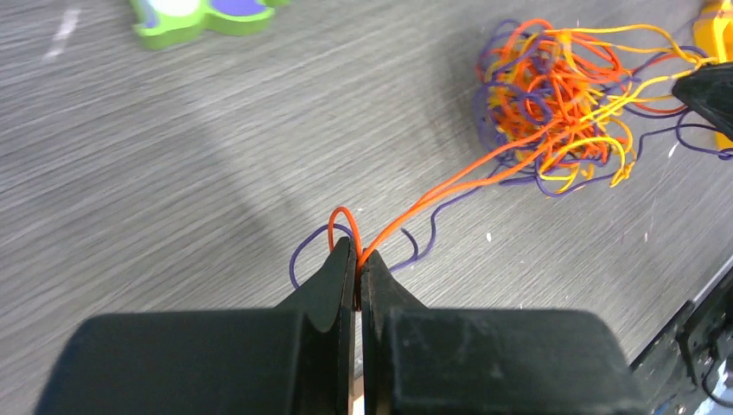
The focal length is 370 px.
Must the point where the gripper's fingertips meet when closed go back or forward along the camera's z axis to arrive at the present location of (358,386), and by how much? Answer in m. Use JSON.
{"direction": "back", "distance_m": 0.043}

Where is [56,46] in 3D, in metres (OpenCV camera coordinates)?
(-0.121, -0.063, 0.144)

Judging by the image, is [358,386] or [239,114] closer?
[358,386]

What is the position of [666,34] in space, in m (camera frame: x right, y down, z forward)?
(0.258, -0.150, 0.319)

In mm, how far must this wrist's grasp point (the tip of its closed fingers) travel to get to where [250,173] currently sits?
70

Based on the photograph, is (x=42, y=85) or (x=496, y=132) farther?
(x=496, y=132)

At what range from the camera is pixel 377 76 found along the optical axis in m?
0.205

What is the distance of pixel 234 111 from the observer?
0.570ft

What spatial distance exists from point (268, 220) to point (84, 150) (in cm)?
8.0

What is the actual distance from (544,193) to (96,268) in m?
0.270

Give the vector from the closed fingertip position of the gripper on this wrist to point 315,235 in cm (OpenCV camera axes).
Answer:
(-2.3, -0.4, 4.6)

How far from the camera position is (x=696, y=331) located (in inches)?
14.16

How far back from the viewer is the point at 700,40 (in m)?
0.339

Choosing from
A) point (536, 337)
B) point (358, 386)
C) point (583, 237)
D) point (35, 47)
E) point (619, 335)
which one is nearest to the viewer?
point (536, 337)

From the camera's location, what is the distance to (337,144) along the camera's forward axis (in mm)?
197

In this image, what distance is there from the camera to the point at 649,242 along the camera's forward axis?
333 millimetres

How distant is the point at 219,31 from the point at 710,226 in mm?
478

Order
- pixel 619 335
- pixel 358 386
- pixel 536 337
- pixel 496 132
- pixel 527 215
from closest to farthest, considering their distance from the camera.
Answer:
pixel 536 337 → pixel 358 386 → pixel 496 132 → pixel 527 215 → pixel 619 335

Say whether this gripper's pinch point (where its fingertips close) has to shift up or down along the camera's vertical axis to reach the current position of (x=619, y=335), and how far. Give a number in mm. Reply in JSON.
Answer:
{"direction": "down", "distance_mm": 93}

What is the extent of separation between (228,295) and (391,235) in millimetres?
92

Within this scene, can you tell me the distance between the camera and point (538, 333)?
0.033 metres

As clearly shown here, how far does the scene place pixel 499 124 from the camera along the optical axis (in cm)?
23.6

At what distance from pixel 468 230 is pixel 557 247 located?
3.43 inches

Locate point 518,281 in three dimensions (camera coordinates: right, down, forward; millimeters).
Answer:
(107, 52, 263)

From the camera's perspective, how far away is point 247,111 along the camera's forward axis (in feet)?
0.579

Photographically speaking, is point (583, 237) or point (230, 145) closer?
point (230, 145)

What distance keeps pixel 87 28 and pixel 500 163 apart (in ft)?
0.744
